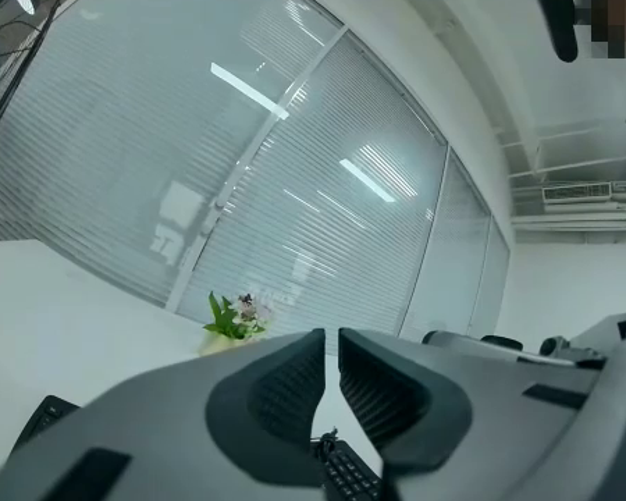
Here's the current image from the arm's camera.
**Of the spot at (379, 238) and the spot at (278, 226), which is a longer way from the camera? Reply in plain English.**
The spot at (379, 238), it's more distant.

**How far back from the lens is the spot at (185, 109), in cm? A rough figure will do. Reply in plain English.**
Maybe 53 centimeters.

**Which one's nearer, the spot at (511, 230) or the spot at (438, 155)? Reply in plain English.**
The spot at (438, 155) is the nearer one.

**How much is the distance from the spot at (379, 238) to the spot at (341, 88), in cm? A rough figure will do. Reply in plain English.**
Just about 73 centimeters.

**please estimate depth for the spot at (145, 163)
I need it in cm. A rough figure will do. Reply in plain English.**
Around 50 centimeters.

